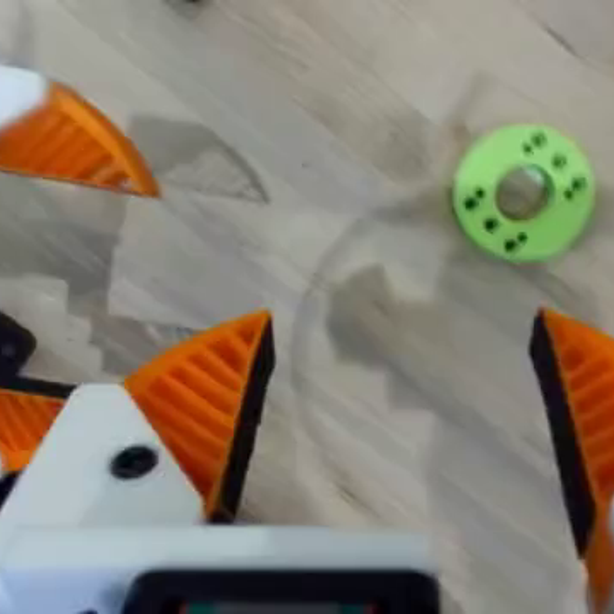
**Could a parallel gripper set to 200 mm close around the green disc at <524, 193>? Reply YES or NO.**
YES

**What's the range from the camera to the green disc at <524, 193>?**
414 mm

